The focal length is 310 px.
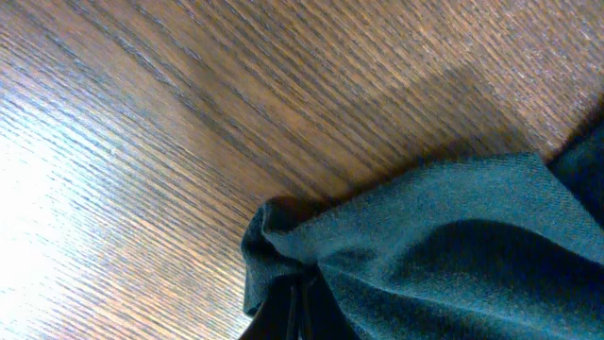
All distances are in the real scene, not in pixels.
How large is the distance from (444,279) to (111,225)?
0.11 m

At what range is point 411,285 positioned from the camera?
0.10 meters

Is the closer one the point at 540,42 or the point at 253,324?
the point at 253,324

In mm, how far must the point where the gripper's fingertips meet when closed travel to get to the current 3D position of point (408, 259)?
36

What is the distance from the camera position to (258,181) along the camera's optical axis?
0.09 metres

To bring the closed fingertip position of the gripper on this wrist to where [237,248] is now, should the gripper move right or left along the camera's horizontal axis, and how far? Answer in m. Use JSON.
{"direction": "left", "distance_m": 0.020}

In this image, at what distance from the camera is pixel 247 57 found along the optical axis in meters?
0.09

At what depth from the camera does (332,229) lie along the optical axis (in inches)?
3.60

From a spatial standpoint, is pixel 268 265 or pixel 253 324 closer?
pixel 253 324

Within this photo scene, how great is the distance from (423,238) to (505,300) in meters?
0.04

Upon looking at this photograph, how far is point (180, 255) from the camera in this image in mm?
96

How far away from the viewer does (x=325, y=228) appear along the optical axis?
91 mm

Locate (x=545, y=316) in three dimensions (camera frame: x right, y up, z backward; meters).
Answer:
(0.083, -0.050, -0.104)

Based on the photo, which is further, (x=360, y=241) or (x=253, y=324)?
(x=360, y=241)

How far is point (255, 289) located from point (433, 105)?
0.255 feet

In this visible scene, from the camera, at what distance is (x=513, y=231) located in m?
0.10

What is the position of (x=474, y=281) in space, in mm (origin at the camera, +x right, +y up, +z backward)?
(57, -37, -101)

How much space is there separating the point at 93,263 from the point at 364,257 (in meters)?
0.09

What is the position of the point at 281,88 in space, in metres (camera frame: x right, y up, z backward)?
(-0.006, 0.024, -0.088)

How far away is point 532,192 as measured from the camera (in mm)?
94

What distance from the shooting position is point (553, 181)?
9.3cm

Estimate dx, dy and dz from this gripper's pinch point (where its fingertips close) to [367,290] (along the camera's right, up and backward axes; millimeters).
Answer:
(22, -6, -7)

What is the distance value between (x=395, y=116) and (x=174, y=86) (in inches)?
2.53

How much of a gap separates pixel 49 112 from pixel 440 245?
0.12 meters
